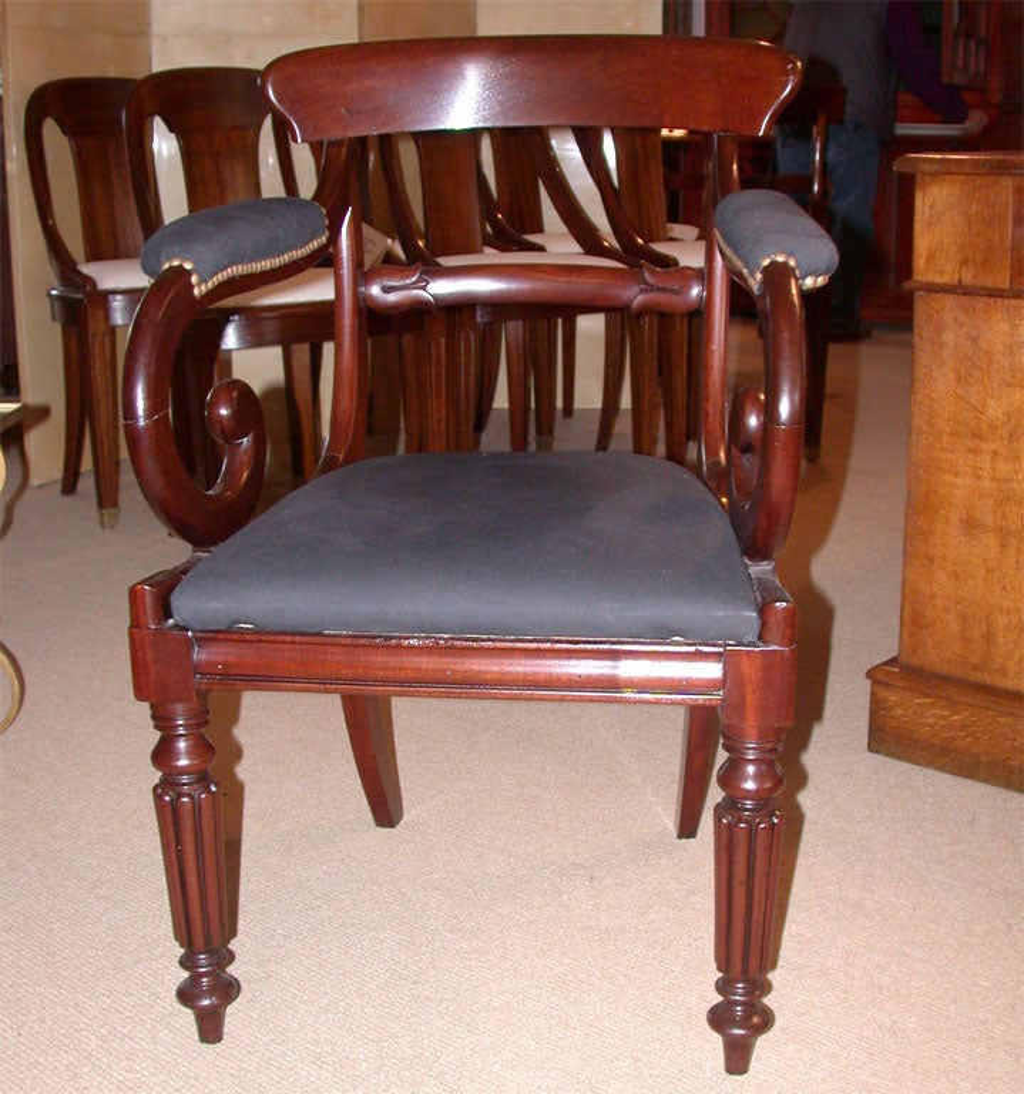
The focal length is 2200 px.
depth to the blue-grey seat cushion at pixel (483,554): 172.8 cm.
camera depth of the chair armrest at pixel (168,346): 174.8 cm.
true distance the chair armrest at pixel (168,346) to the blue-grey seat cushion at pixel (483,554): 30.0 cm.
